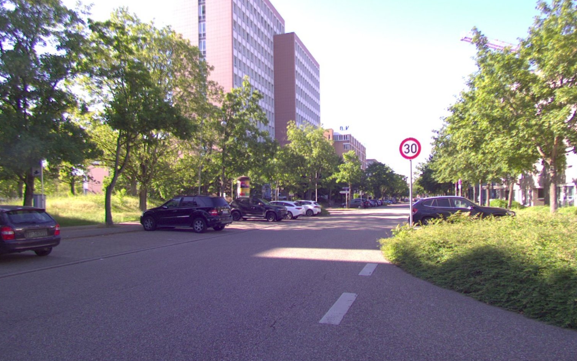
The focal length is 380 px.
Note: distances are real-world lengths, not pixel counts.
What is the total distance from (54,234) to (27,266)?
124cm

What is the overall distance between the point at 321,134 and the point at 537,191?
2437cm

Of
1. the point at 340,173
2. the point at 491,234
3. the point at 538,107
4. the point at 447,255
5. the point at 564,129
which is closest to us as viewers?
the point at 447,255

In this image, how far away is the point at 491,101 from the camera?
17.5 meters

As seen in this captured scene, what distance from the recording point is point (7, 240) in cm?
930

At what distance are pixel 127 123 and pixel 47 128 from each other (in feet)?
19.1

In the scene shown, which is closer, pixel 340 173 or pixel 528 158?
pixel 528 158

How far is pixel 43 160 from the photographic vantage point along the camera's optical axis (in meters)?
16.7

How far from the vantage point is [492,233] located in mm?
7389

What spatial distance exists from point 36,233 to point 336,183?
194 feet

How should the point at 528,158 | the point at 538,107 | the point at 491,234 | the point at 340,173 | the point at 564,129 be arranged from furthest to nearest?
the point at 340,173, the point at 528,158, the point at 538,107, the point at 564,129, the point at 491,234

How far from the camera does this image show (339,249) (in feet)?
38.5

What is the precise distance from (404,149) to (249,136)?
77.5 feet

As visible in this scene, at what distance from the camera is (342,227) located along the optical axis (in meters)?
22.0

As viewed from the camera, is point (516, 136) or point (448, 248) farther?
point (516, 136)

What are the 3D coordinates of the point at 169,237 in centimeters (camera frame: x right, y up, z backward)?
(-511, -239, -1635)

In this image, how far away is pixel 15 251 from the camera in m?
9.37

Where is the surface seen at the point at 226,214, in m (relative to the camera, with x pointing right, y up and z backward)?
(-2.97, -1.62, -18.49)

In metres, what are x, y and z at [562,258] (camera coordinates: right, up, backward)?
(3.92, -1.09, -5.42)

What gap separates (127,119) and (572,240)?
17.0 metres

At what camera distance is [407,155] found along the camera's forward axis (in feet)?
33.7

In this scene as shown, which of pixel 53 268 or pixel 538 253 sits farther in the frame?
pixel 53 268

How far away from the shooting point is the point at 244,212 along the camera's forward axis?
26.8 m
